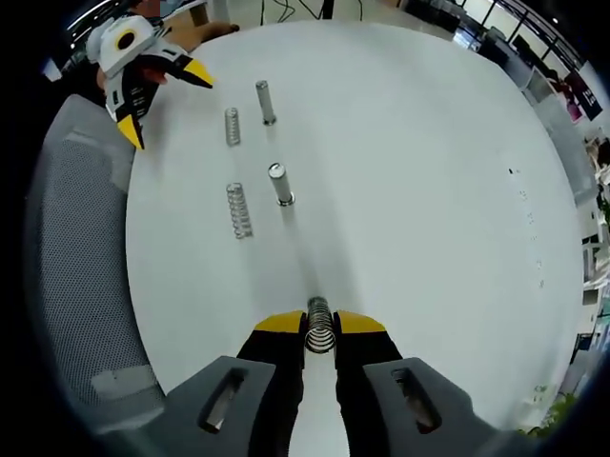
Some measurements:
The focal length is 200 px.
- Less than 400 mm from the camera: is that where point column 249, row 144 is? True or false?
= true
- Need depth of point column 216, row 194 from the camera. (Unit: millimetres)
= 185
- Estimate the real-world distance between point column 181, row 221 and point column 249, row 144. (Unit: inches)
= 4.3
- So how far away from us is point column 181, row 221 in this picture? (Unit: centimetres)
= 17.8
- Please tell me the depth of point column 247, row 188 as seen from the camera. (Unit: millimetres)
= 186
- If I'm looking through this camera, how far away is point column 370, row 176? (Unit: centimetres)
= 19.1
